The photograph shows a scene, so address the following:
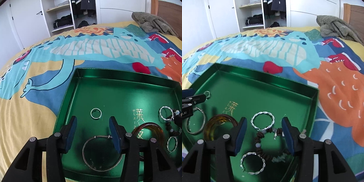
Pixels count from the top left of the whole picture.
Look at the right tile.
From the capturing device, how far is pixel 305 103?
0.17 metres

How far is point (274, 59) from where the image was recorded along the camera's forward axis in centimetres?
25.0

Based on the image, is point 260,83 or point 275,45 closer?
point 260,83

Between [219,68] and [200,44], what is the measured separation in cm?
213.4

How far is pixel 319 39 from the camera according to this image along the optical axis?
396 mm

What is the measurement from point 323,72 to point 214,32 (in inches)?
100.85

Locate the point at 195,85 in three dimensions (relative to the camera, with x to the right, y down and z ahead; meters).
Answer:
(-0.222, -0.019, 0.190)

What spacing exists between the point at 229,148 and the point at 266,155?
0.07m

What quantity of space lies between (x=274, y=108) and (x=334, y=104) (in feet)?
0.40

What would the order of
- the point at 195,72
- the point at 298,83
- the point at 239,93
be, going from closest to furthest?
the point at 298,83 → the point at 239,93 → the point at 195,72

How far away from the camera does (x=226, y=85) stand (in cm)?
21.2

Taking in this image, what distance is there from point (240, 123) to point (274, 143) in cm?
6.9

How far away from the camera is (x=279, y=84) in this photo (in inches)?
7.59

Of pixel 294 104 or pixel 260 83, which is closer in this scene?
pixel 294 104

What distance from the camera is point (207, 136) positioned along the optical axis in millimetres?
120

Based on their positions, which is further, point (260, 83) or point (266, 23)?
point (266, 23)

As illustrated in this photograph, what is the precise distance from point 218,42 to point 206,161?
74.9cm

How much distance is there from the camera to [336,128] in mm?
116

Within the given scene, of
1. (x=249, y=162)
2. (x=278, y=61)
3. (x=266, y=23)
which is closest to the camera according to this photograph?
(x=249, y=162)

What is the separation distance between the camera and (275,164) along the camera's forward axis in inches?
4.08

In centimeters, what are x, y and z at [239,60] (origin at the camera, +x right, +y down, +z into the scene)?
(-11.2, -10.7, 28.3)

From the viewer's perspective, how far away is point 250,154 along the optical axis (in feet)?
0.38

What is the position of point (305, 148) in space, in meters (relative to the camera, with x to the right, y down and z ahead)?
(0.028, 0.046, 0.061)
